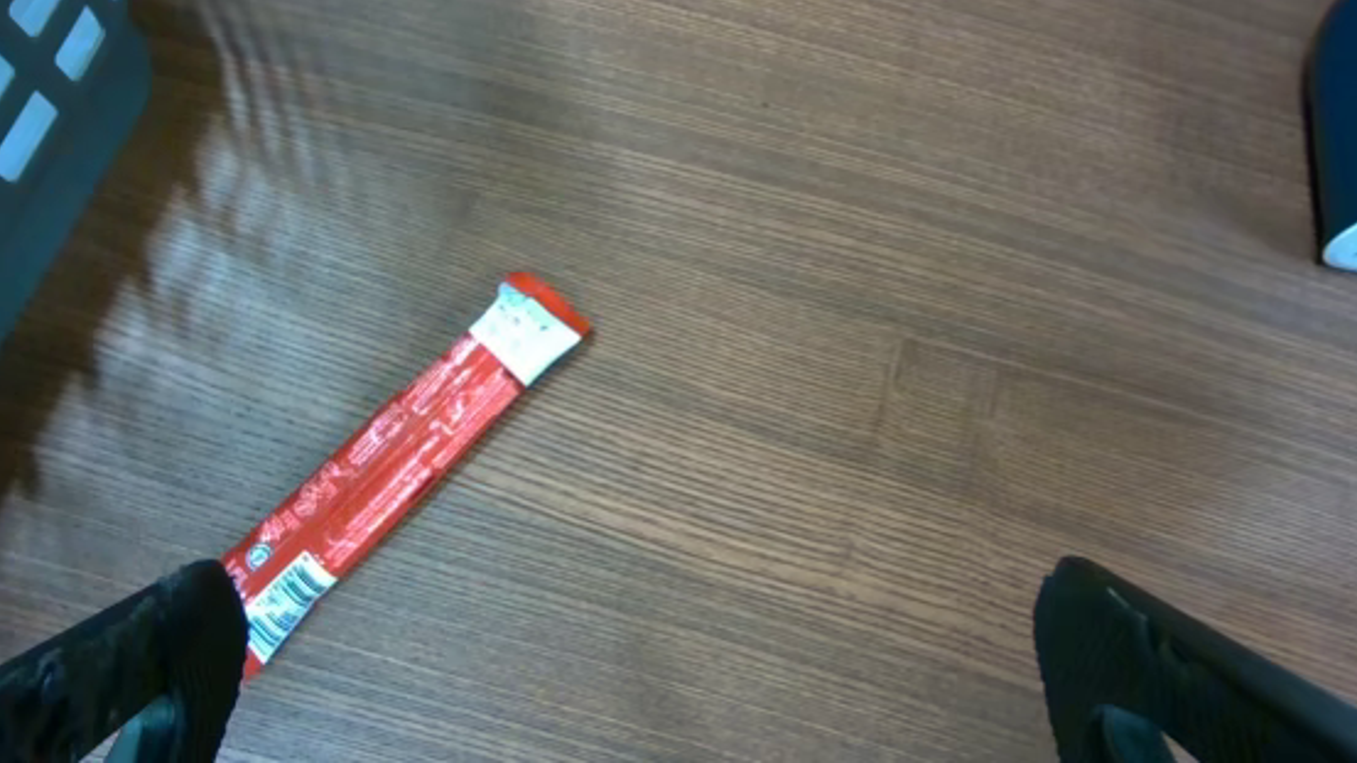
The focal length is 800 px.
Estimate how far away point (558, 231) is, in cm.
29.0
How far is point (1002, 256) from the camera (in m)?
0.301
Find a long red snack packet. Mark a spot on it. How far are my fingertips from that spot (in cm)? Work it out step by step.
Where the fingertips would meet: pixel (637, 605), depth ≈ 9.5 cm
Long red snack packet: pixel (317, 533), depth ≈ 24.5 cm
Forward = object depth − fingertip depth = 24.5 − 9.5 = 15.0 cm
Right of the fingertips ≈ -10.0 cm
Down from the fingertips ≈ 3.1 cm
Straight-line distance = √(forward² + right² + down²) = √(15.0² + (-10.0)² + 3.1²) = 18.3 cm
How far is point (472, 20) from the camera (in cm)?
31.3
